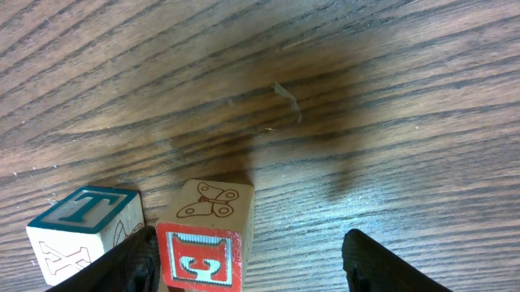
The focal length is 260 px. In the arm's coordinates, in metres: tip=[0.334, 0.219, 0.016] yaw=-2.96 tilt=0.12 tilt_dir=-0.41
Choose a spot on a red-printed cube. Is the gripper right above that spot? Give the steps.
Red-printed cube: at (203, 247)
Spot straight below the gripper: (258, 233)
Offset right in the image ~ -0.017 m
Offset up in the image ~ 0.004 m
Image right, in the arm's axes = (cos(yaw), sin(yaw)) = (cos(-2.96), sin(-2.96)) = (-0.984, -0.181)
Image up, in the arm's axes = (-sin(yaw), cos(yaw)) = (0.181, -0.984)
Move = offset right * image right + offset up * image up = -0.017 * (-0.984, -0.181) + 0.004 * (0.181, -0.984) = (0.017, -0.001) m
Goal = tip + move = (0.334, 0.219) + (0.017, -0.001) = (0.351, 0.218) m
Distance to move = sqrt(0.017**2 + (-0.001)**2) = 0.017 m
Lined up (within 0.02 m)? 0.017 < 0.02, so yes
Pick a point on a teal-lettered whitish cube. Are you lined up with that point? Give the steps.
Teal-lettered whitish cube: at (81, 229)
Spot straight below the gripper: (258, 233)
Offset right in the image ~ -0.065 m
Offset up in the image ~ 0.002 m
Image right, in the arm's axes = (cos(yaw), sin(yaw)) = (cos(-2.96), sin(-2.96)) = (-0.984, -0.181)
Image up, in the arm's axes = (-sin(yaw), cos(yaw)) = (0.181, -0.984)
Move = offset right * image right + offset up * image up = -0.065 * (-0.984, -0.181) + 0.002 * (0.181, -0.984) = (0.064, 0.010) m
Goal = tip + move = (0.334, 0.219) + (0.064, 0.010) = (0.398, 0.229) m
Distance to move = sqrt(0.064**2 + 0.010**2) = 0.065 m
Lined up (within 0.02 m)? 0.065 >= 0.02, so no
